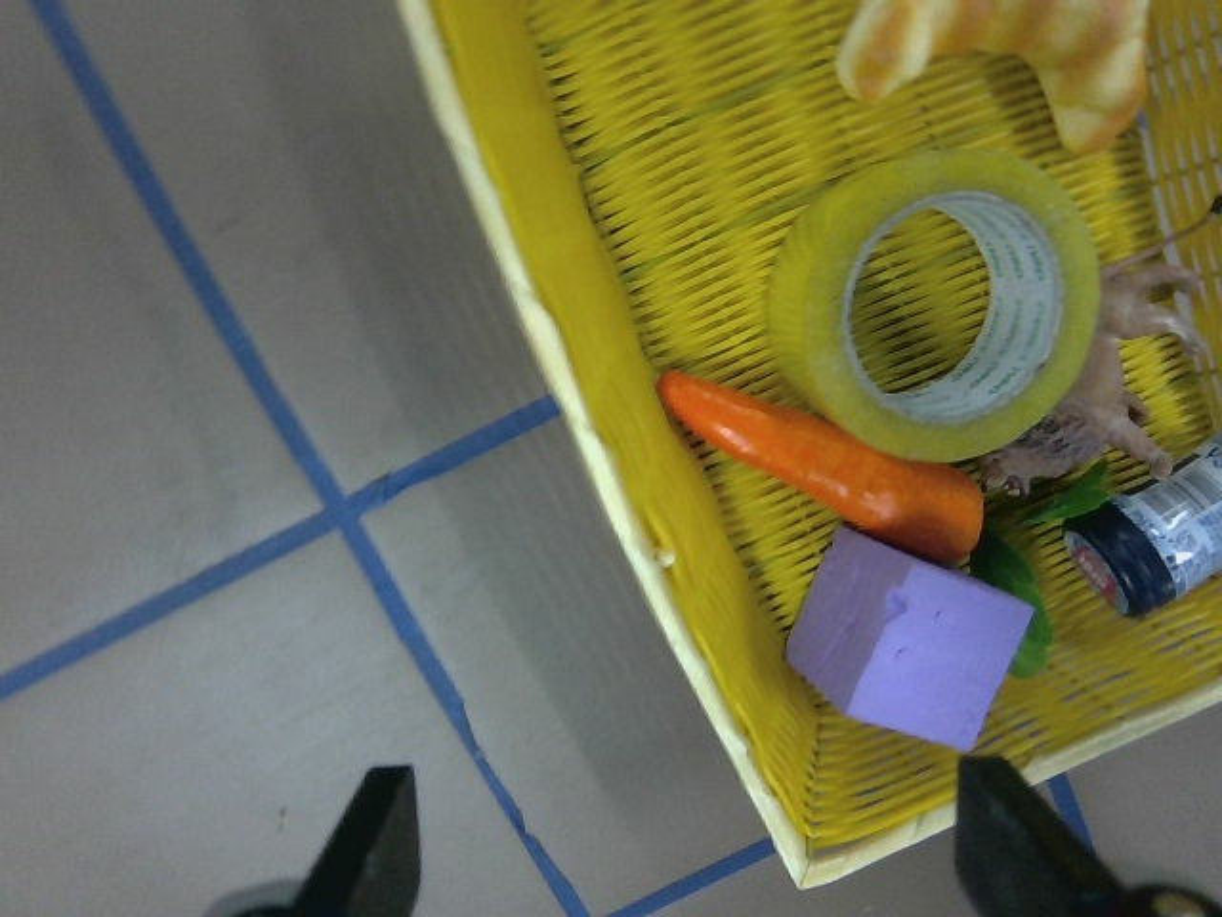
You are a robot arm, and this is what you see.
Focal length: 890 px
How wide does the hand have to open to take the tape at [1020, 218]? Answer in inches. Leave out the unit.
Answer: 4.6
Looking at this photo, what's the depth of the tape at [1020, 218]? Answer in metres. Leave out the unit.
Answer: 0.313
